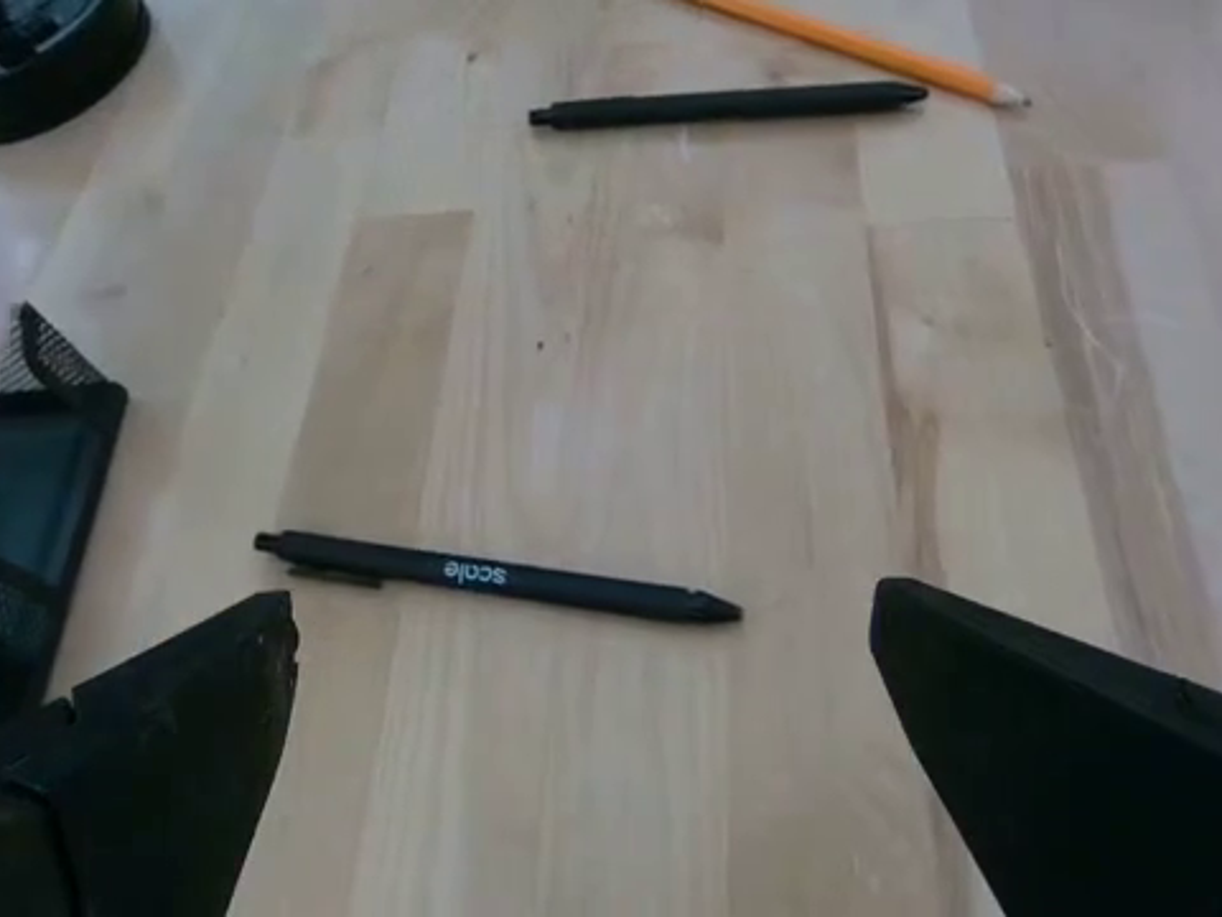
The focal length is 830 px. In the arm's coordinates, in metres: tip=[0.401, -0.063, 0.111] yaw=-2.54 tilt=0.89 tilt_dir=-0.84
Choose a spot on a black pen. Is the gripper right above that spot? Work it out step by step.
Black pen: at (497, 579)
Where the gripper would land: (620, 775)
Gap right in the image ≈ -0.031 m
Gap up in the image ≈ 0.053 m
Image right, in the arm's axes = (cos(yaw), sin(yaw)) = (cos(-2.54), sin(-2.54)) = (-0.824, -0.566)
Image up, in the arm's axes = (-sin(yaw), cos(yaw)) = (0.566, -0.824)
Move = gap right × image right + gap up × image up = -0.031 × (-0.824, -0.566) + 0.053 × (0.566, -0.824) = (0.056, -0.026) m
Target = tip + move = (0.401, -0.063) + (0.056, -0.026) = (0.457, -0.089) m
Distance to move = √(0.056² + (-0.026)²) = 0.062 m
Lined up (within 0.02 m)? 0.062 ≥ 0.02, so no
